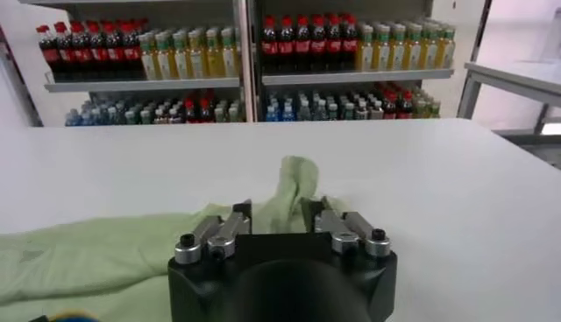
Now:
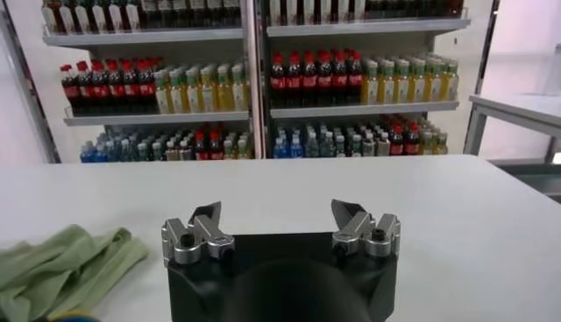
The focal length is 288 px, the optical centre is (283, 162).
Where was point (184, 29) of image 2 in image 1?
out of view
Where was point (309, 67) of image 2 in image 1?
[302, 31]
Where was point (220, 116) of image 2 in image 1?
[210, 83]
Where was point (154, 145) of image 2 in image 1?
[142, 113]
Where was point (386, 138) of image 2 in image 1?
[379, 107]
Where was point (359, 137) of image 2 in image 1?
[352, 106]
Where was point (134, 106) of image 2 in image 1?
[119, 71]
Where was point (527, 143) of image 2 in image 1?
[518, 114]
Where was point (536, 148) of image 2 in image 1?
[526, 119]
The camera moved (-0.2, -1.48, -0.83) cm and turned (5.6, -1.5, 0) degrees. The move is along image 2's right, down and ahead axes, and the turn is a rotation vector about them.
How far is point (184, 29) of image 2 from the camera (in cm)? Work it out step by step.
In image 1: out of view, so can't triangulate
Depth ≈ 125.3 cm
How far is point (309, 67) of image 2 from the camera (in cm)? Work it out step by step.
In image 1: (302, 31)
Lens distortion: small
Without the rotation = (302, 31) rotated by (-5.6, 1.5, 0) degrees = (309, 63)
Parallax in y = 63 - 67 = -4 px, too small to triangulate
Depth ≈ 130.7 cm
